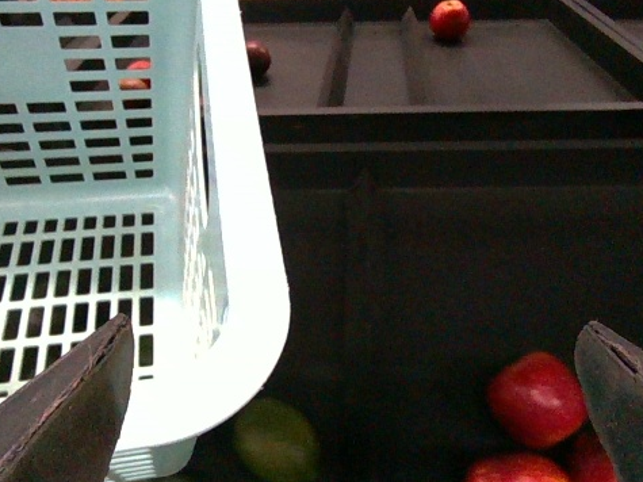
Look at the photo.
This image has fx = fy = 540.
**Out of pixel (91, 427) and pixel (245, 397), which one is the farther away?**
pixel (245, 397)

**Which is nearest the camera out of pixel (91, 205) and pixel (43, 39)?**
pixel (43, 39)

**farther from camera: pixel (228, 18) or pixel (241, 182)?**
pixel (228, 18)

**What's the depth of pixel (73, 19) in this frame, in mm?**
320 mm

**How much distance lies between pixel (241, 182) and pixel (228, 18), point to point, in mm?**
103 mm

